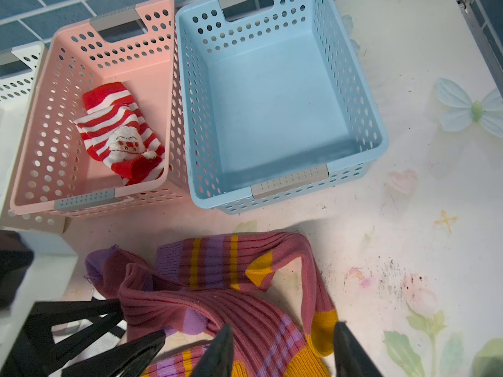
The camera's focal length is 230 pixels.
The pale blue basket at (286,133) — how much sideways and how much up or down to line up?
1.3 cm to the right, 2.2 cm up
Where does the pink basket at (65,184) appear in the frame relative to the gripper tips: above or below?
Above
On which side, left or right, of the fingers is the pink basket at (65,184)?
Left
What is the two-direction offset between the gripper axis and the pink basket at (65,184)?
32.4 cm to the left, 4.1 cm down
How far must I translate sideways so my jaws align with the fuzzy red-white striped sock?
21.9 cm to the left
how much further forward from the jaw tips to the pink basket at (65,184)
25.2 cm
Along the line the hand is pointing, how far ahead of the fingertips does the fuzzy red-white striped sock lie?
24.9 cm
